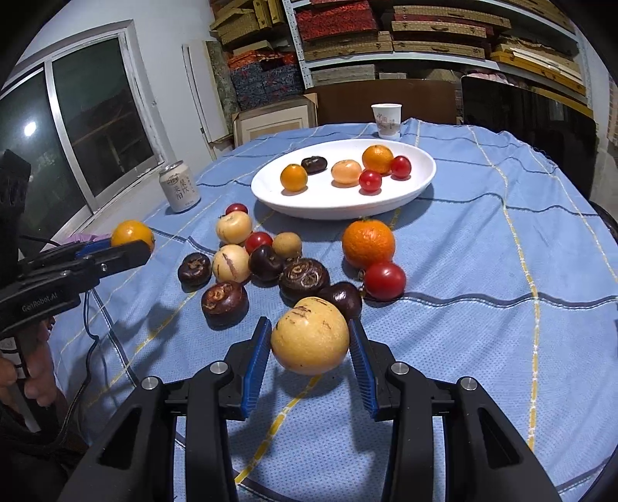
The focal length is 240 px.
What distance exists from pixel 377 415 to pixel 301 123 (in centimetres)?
151.9

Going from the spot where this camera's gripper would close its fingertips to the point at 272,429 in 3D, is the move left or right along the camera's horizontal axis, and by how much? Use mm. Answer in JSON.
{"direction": "left", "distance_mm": 24}

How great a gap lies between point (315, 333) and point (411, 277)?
11.5cm

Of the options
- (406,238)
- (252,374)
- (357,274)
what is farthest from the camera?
(406,238)

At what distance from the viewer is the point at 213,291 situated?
0.188 m

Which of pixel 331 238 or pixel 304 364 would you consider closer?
pixel 304 364

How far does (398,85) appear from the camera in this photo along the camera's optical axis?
3.205 feet

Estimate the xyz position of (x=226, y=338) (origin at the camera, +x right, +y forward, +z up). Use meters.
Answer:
(-0.067, 0.176, -0.060)

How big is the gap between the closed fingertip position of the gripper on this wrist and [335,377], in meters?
0.039

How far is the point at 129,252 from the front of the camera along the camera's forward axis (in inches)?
4.92

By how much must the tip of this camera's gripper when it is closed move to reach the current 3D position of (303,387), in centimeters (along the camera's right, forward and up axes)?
(-0.5, 0.6, -4.2)

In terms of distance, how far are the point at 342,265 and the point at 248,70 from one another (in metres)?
1.799

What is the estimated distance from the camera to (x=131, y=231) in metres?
0.134

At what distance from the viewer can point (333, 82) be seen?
3.734 feet

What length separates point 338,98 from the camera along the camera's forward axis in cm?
115.5

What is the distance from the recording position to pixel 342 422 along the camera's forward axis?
0.370 feet

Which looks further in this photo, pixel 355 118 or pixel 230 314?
pixel 355 118

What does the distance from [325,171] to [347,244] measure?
21.4cm

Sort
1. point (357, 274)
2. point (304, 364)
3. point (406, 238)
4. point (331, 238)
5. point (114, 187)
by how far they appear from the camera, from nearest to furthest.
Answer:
point (304, 364), point (357, 274), point (406, 238), point (331, 238), point (114, 187)

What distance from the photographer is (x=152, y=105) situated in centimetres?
95.6

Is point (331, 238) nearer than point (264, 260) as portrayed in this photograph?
No

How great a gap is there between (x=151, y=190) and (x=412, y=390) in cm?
152.7

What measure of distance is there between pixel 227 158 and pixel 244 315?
54.4 centimetres

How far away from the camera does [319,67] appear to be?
1090 millimetres

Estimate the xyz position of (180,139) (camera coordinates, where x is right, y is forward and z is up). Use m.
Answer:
(-0.826, 1.196, 0.788)

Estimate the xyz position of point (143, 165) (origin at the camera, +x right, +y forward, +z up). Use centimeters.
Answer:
(-101.1, 109.2, 59.1)

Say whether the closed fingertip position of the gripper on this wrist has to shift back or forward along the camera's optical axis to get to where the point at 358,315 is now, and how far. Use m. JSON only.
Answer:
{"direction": "forward", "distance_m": 0.027}
